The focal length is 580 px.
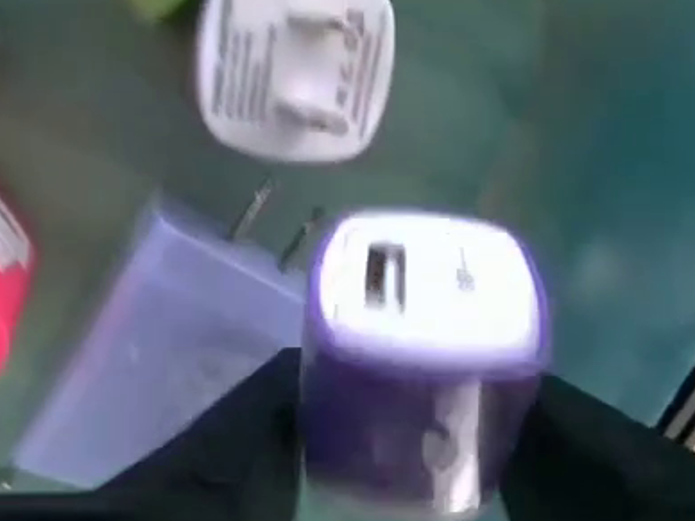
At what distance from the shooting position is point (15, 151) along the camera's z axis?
11.2 centimetres

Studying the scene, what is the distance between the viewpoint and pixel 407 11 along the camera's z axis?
12.7 centimetres

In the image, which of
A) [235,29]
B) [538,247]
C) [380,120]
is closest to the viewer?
[235,29]

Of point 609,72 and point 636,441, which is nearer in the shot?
point 636,441

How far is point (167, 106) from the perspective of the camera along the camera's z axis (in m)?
0.118

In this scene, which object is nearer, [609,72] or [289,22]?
[289,22]

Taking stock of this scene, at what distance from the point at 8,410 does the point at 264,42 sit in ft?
0.346

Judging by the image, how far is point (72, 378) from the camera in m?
0.106

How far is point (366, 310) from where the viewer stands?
0.069 meters

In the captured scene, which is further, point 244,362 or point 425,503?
point 244,362

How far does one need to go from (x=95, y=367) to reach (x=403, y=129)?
0.277 ft

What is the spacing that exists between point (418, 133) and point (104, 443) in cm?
9.6

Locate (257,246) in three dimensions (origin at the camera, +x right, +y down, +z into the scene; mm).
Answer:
(-20, -3, 131)

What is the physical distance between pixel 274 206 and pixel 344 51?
4.9 centimetres

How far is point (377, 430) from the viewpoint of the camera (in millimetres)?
70

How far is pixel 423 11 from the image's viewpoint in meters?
0.128

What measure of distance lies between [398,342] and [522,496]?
0.037 meters

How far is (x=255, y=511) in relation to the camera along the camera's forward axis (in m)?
0.064

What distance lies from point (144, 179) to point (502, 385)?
8.7 cm

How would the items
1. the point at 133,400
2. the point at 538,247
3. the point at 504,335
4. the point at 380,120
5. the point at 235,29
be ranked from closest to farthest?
the point at 504,335
the point at 235,29
the point at 133,400
the point at 380,120
the point at 538,247

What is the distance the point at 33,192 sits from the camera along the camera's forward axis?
0.380 ft

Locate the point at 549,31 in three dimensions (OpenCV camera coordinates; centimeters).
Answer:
(4.8, -5.5, 13.9)

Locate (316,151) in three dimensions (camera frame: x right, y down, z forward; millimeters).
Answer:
(-5, -18, 97)
